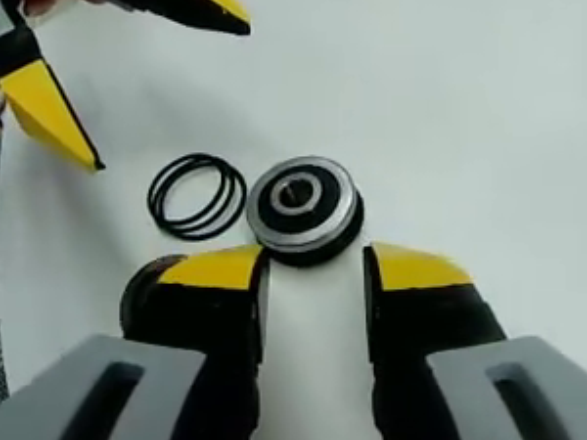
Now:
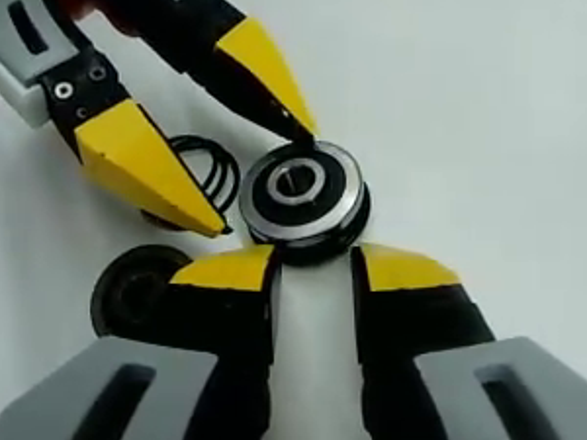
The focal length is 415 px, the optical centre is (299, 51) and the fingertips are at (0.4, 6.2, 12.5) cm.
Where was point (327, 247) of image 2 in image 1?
[323, 251]
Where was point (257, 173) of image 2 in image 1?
[261, 186]
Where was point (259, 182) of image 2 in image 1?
[263, 195]
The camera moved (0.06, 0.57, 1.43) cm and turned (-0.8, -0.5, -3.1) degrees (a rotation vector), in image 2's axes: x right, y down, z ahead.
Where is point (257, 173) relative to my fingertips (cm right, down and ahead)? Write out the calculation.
In image 1: (261, 186)
Lens distortion: small
With the camera's turn undone = (261, 186) rotated by (0.8, 0.5, 3.1) degrees = (258, 177)
Parallax in y = 177 − 173 = 4 px, too small to triangulate
Depth ≈ 13.9 cm
Right of the camera = (x − centre x) × depth / focal length = (257 − 299) × 13.9 / 415 = -1.4 cm
Down from the camera = (y − centre y) × depth / focal length = (173 − 51) × 13.9 / 415 = 4.1 cm
Offset = (right, down, depth) − fingertips = (-1.4, 4.1, 13.9) − (0.4, 6.2, 12.5) = (-1.8, -2.1, 1.4) cm
Would closing now pinch that exact spot? no
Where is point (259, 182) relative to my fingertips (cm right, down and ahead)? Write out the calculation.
In image 1: (263, 195)
Lens distortion: small
With the camera's turn undone = (263, 195) rotated by (0.8, 0.5, 3.1) degrees = (259, 186)
Parallax in y = 186 − 182 = 4 px, too small to triangulate
Depth ≈ 13.5 cm
Right of the camera ≈ -1.4 cm
Down from the camera ≈ 4.4 cm
Offset = (right, down, depth) − fingertips = (-1.4, 4.4, 13.5) − (0.4, 6.2, 12.5) = (-1.8, -1.8, 1.0) cm
Would closing now pinch that exact spot? maybe
